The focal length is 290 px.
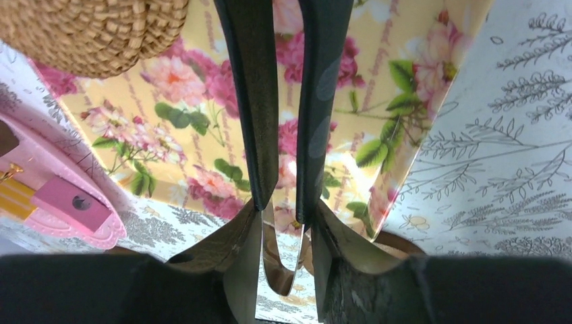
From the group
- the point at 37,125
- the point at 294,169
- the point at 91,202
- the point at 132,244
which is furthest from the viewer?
the point at 132,244

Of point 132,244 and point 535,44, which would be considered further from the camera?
point 132,244

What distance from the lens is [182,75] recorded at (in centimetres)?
15.4

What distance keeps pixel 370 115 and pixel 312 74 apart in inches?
2.65

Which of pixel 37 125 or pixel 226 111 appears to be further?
pixel 37 125

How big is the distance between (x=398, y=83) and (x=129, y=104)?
158 millimetres

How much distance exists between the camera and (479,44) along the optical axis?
0.111 meters

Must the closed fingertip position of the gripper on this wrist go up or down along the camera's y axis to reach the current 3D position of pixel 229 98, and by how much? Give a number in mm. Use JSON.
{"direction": "up", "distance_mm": 54}

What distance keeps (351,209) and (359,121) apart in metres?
0.079

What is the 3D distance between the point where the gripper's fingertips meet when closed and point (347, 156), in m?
0.046

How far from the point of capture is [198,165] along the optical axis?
0.700 feet

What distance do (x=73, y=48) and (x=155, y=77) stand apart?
3.8cm

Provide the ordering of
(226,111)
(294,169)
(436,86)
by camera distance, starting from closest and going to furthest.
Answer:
1. (436,86)
2. (226,111)
3. (294,169)

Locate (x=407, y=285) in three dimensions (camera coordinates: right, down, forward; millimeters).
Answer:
(15, 15, 36)

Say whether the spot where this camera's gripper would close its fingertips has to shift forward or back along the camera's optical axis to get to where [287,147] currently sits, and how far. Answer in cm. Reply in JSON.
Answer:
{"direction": "forward", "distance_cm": 2.4}

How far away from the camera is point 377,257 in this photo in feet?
0.235

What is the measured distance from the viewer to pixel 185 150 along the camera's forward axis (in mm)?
203

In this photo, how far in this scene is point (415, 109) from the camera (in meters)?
0.128

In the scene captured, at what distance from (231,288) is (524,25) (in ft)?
0.425

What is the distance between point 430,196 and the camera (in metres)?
0.179

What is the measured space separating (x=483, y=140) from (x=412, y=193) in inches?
2.09

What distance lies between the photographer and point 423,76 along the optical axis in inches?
4.68

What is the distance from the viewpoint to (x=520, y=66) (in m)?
0.112

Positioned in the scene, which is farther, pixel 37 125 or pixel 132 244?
pixel 132 244

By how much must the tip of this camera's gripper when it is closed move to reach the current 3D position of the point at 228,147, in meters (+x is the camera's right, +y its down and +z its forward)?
(-0.038, -0.030, 0.038)

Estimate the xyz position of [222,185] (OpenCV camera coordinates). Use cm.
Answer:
(-5.1, 1.5, 22.4)

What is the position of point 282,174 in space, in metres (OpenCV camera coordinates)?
(-0.004, 0.006, 0.193)
